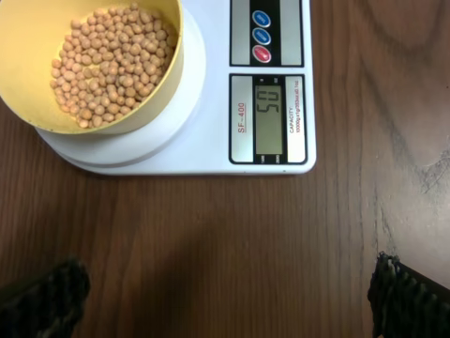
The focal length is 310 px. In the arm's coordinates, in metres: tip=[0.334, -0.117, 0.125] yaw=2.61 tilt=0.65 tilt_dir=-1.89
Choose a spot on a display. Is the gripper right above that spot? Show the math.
Display: at (271, 103)
Where the gripper would land: (256, 248)
Error right in the picture ≈ 0.012 m
Error up in the picture ≈ 0.102 m
Picture right, in the arm's axes = (cos(yaw), sin(yaw)) = (cos(2.61), sin(2.61)) = (-0.862, 0.507)
Picture up, in the arm's axes = (-sin(yaw), cos(yaw)) = (-0.507, -0.862)
Move = error right * picture right + error up * picture up = 0.012 * (-0.862, 0.507) + 0.102 * (-0.507, -0.862) = (-0.062, -0.082) m
New position = tip + move = (0.334, -0.117) + (-0.062, -0.082) = (0.272, -0.199) m
Distance to move = sqrt((-0.062)^2 + (-0.082)^2) = 0.103 m
Lined up (within 0.02 m)? 0.103 >= 0.02, so no
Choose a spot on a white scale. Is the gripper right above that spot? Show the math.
White scale: at (209, 141)
Where the gripper would land: (256, 248)
Error right in the picture ≈ -0.031 m
Error up in the picture ≈ 0.073 m
Picture right, in the arm's axes = (cos(yaw), sin(yaw)) = (cos(2.61), sin(2.61)) = (-0.862, 0.507)
Picture up, in the arm's axes = (-sin(yaw), cos(yaw)) = (-0.507, -0.862)
Move = error right * picture right + error up * picture up = -0.031 * (-0.862, 0.507) + 0.073 * (-0.507, -0.862) = (-0.010, -0.079) m
New position = tip + move = (0.334, -0.117) + (-0.010, -0.079) = (0.324, -0.196) m
Distance to move = sqrt((-0.010)^2 + (-0.079)^2) = 0.080 m
Lined up (within 0.02 m)? 0.080 >= 0.02, so no
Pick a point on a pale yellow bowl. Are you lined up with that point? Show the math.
Pale yellow bowl: at (18, 42)
Where the gripper would land: (256, 248)
Error right in the picture ≈ -0.145 m
Error up in the picture ≈ 0.127 m
Picture right, in the arm's axes = (cos(yaw), sin(yaw)) = (cos(2.61), sin(2.61)) = (-0.862, 0.507)
Picture up, in the arm's axes = (-sin(yaw), cos(yaw)) = (-0.507, -0.862)
Move = error right * picture right + error up * picture up = -0.145 * (-0.862, 0.507) + 0.127 * (-0.507, -0.862) = (0.061, -0.183) m
New position = tip + move = (0.334, -0.117) + (0.061, -0.183) = (0.395, -0.300) m
Distance to move = sqrt(0.061^2 + (-0.183)^2) = 0.193 m
Lined up (within 0.02 m)? 0.193 >= 0.02, so no
